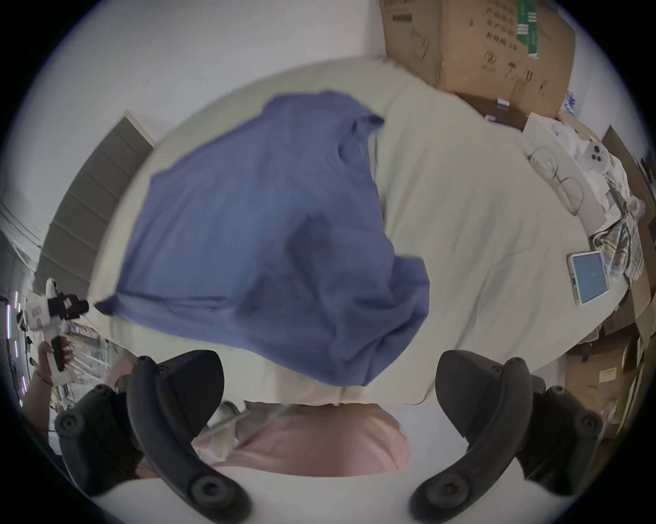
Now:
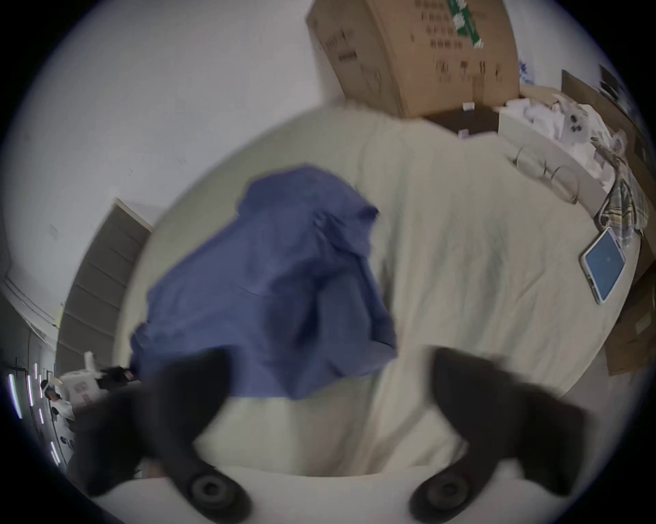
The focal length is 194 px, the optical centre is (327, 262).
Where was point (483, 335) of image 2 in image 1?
[470, 276]
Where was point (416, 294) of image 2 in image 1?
[415, 221]
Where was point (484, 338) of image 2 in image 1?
[471, 278]
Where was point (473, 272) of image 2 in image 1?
[469, 220]
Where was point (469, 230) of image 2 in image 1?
[473, 188]
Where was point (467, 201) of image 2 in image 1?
[477, 167]
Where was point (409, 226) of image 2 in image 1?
[420, 167]
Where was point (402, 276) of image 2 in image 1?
[405, 204]
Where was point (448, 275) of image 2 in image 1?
[446, 215]
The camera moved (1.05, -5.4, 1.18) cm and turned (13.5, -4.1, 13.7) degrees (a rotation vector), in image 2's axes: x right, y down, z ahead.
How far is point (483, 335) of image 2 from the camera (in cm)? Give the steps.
Match in image 1: (470, 276)
Lens distortion: too large to triangulate
Depth by eye ≈ 13.5 cm
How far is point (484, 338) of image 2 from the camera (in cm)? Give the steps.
Match in image 1: (471, 278)
Lens distortion: too large to triangulate
Depth by eye ≈ 13.3 cm
